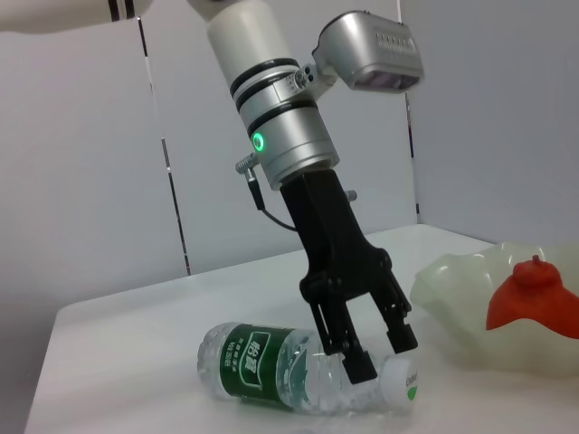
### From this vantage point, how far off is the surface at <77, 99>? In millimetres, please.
788 millimetres

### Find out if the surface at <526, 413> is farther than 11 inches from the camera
Yes

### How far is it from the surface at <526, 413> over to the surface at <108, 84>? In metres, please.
0.680 metres

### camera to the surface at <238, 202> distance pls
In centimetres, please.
87.7 centimetres

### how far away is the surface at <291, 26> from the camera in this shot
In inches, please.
33.3 inches

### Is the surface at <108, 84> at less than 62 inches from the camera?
Yes

